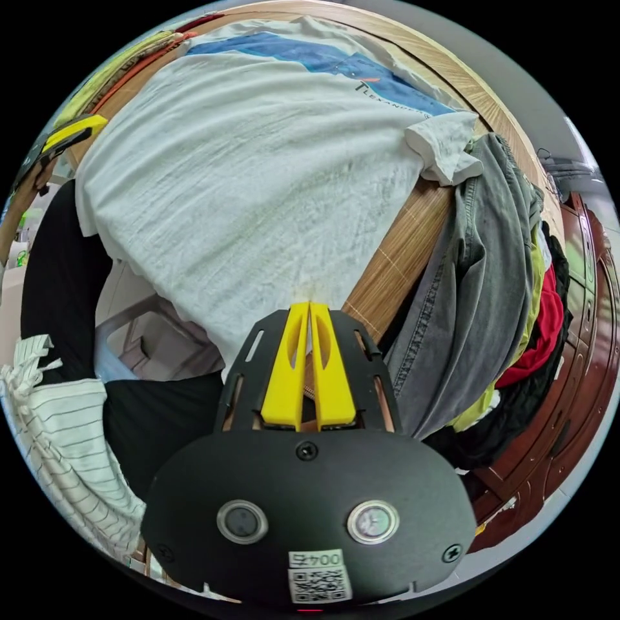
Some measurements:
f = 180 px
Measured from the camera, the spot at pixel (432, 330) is 6.7 inches away.
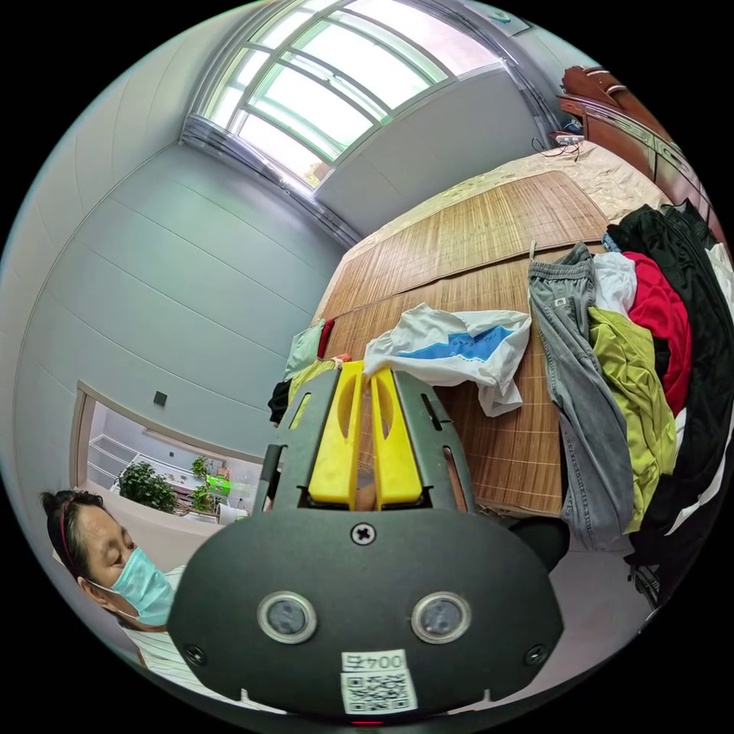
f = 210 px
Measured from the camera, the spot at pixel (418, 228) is 43.9 inches away.
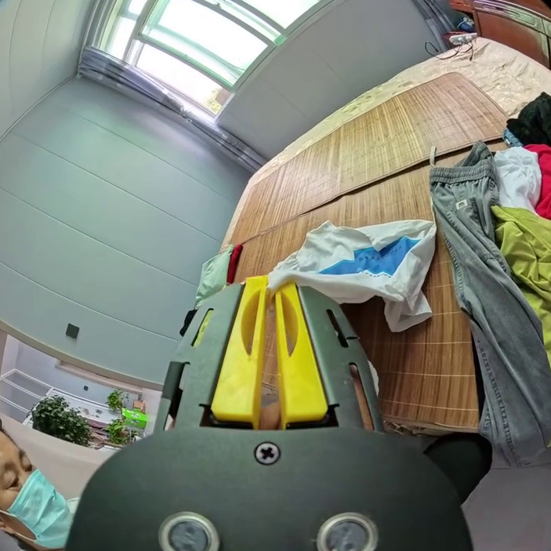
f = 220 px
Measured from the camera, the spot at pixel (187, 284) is 78.6 inches away.
